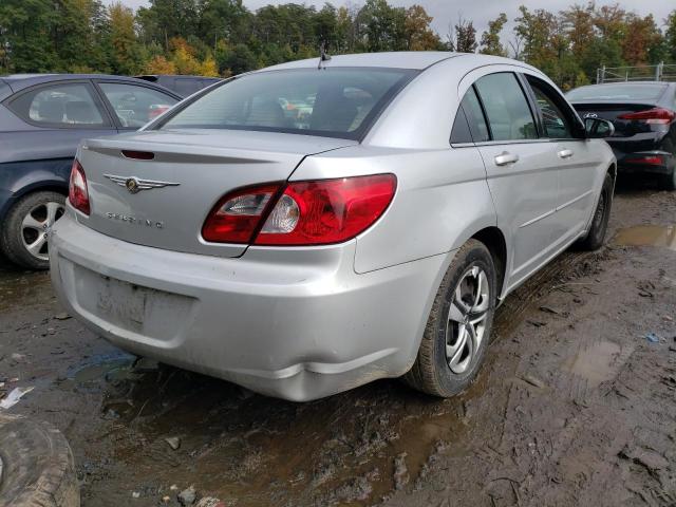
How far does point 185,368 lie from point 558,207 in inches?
99.7

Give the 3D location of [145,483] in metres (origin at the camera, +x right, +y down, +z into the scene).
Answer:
(-0.72, 0.86, 2.04)

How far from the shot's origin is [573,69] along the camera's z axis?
121ft

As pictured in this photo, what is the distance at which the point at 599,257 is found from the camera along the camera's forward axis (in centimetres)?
477

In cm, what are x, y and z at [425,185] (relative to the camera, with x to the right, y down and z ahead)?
(33, -26, 209)

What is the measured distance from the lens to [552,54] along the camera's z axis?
140 ft

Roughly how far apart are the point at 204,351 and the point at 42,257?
10.4 ft

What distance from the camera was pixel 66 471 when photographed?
5.48 feet

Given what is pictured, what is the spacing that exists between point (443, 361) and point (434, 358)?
103mm

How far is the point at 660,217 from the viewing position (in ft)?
20.2

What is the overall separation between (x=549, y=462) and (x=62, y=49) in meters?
59.9

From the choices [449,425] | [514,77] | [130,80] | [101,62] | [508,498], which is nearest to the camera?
[508,498]

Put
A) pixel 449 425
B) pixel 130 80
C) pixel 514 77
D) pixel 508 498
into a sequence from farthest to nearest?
pixel 130 80
pixel 514 77
pixel 449 425
pixel 508 498

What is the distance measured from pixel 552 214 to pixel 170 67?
1966 inches

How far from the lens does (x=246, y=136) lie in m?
2.16

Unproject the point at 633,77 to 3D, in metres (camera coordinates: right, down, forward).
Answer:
(16.94, -10.09, 31.38)

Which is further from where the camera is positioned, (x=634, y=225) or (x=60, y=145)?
(x=634, y=225)

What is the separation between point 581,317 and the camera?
3.53 metres

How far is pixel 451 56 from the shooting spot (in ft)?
9.24

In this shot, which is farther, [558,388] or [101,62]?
[101,62]

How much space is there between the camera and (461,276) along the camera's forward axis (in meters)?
2.36

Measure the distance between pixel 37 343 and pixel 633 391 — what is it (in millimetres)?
3244

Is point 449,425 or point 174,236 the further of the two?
point 449,425
